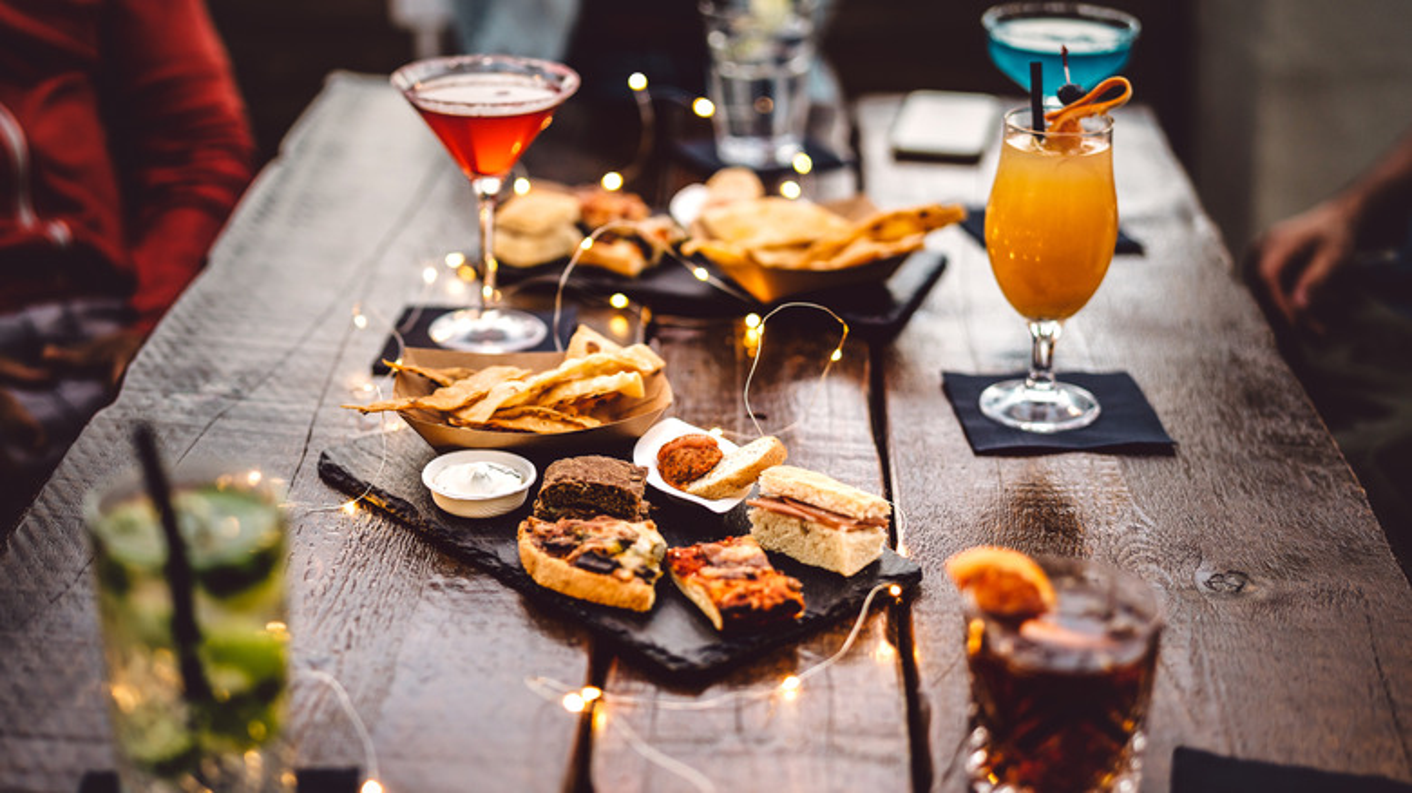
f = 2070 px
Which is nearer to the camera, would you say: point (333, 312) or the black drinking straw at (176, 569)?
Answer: the black drinking straw at (176, 569)
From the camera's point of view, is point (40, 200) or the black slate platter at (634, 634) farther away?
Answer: point (40, 200)
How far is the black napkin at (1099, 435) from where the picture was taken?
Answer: 1.30 m
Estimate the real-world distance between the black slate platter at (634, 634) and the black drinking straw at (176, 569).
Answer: 0.26 m
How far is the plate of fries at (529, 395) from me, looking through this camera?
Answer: 1.23 m
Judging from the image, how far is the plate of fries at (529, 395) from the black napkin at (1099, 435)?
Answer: 0.36 m
